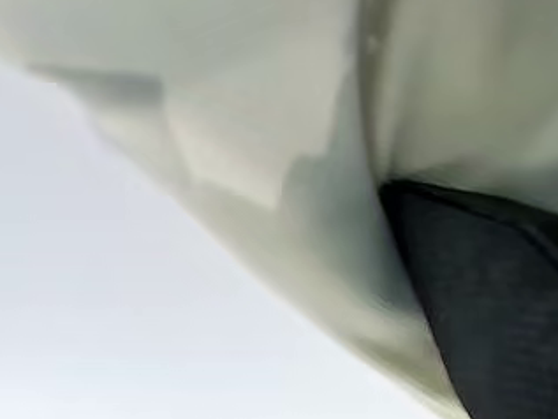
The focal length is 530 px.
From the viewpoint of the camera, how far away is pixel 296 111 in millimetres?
94

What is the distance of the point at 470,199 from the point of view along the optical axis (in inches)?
3.28

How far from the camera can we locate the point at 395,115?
0.094 meters

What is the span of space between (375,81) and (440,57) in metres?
0.010

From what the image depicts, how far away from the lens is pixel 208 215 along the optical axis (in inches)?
4.27

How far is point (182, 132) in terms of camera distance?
10.6cm

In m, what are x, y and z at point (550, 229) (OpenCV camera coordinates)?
(0.031, 0.002, 0.071)

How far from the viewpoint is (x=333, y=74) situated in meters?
0.093

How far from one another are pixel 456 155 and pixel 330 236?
2.4cm

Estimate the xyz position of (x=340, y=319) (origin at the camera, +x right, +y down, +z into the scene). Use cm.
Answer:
(1.0, 2.0, 10.0)

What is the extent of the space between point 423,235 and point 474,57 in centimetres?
3.0

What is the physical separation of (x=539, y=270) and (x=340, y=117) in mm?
39

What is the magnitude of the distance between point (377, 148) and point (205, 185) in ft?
0.108

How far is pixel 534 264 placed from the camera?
0.226 ft

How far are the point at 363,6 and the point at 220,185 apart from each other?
0.131ft

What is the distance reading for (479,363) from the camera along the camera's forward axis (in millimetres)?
79

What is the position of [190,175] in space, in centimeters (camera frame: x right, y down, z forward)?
(-1.8, -0.7, 10.7)

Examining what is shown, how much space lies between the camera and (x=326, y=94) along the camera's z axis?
0.093 meters
